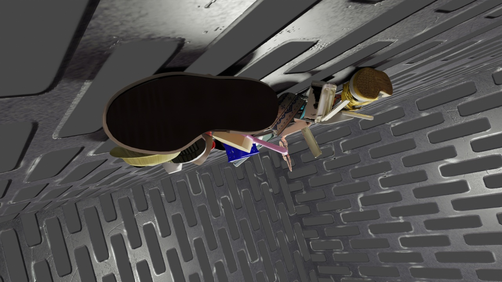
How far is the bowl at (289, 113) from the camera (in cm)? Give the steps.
Opposite edges: (301, 96), (274, 135)
Actual span ≈ 11.7 cm
Span in the image = sqrt((301 - 274)^2 + (135 - 96)^2) = 47 px
Focal length ≈ 360 px
Distance = focal length * actual span / span in the image = 360 * 11.7 / 47 = 89.6 cm
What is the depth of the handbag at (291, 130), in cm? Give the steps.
Opposite edges: (309, 122), (289, 170)
Actual span ≈ 18.4 cm
Span in the image = sqrt((309 - 289)^2 + (170 - 122)^2) = 52 px
Distance = focal length * actual span / span in the image = 360 * 18.4 / 52 = 127.4 cm
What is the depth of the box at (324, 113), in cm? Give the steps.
Opposite edges: (349, 101), (309, 148)
Actual span ≈ 15.2 cm
Span in the image = sqrt((349 - 309)^2 + (148 - 101)^2) = 62 px
Distance = focal length * actual span / span in the image = 360 * 15.2 / 62 = 88.3 cm
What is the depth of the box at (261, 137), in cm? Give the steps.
Opposite edges: (233, 164), (272, 133)
Actual span ≈ 18.6 cm
Span in the image = sqrt((272 - 233)^2 + (164 - 133)^2) = 50 px
Distance = focal length * actual span / span in the image = 360 * 18.6 / 50 = 133.9 cm
